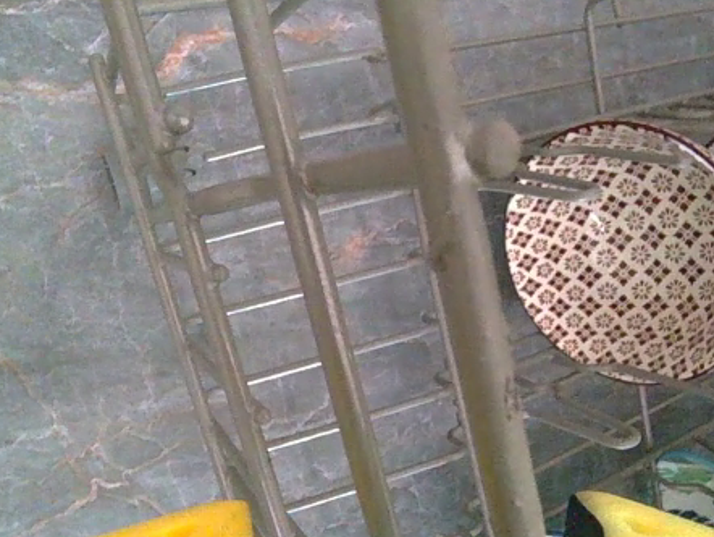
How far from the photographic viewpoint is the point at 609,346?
29.9 cm

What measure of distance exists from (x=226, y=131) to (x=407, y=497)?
201 millimetres

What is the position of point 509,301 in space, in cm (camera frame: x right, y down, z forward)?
(8.4, 1.8, 34.3)

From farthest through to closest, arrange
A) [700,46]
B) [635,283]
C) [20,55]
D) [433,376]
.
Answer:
[700,46]
[433,376]
[635,283]
[20,55]

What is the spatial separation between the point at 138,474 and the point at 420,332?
5.75 inches

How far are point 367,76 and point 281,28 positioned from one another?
0.148 feet

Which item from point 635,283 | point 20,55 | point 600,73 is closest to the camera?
point 20,55

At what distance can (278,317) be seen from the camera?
296mm

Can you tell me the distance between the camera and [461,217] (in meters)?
0.065

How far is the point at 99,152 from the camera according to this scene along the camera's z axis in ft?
0.871

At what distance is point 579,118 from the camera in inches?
14.07

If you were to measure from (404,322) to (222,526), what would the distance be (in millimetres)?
243

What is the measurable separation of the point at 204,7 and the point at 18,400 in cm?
17.9

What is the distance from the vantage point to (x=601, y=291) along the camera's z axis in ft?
0.991

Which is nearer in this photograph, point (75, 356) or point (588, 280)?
point (75, 356)

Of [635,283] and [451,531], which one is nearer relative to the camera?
[635,283]

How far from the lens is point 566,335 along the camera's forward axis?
0.309 meters

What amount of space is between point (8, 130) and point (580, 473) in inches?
13.42

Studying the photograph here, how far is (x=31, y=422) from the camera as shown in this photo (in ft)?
0.849

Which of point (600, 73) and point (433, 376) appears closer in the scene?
point (433, 376)

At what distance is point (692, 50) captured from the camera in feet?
1.281

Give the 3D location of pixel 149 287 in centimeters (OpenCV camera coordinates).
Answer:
(-8.7, 0.8, 27.4)

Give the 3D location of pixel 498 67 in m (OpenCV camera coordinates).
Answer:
(0.075, -0.106, 0.336)
